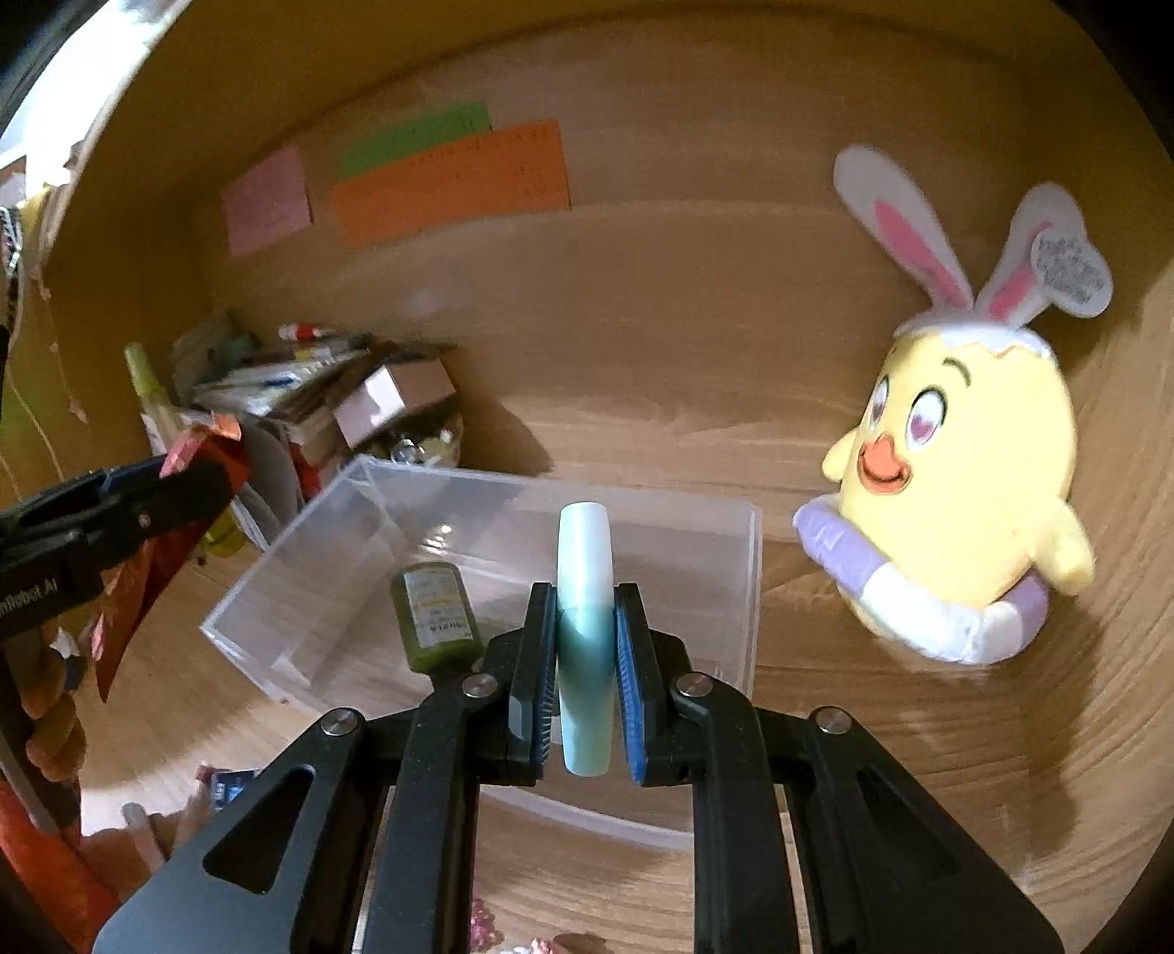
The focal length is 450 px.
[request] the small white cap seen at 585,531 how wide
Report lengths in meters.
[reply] 0.014 meters
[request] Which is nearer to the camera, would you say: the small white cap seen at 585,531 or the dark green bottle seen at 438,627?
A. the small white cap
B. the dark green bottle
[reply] A. the small white cap
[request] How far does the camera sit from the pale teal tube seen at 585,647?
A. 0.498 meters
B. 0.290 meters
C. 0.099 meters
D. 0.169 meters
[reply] C. 0.099 meters
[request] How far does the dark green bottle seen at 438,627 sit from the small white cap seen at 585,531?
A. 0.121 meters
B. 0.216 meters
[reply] A. 0.121 meters
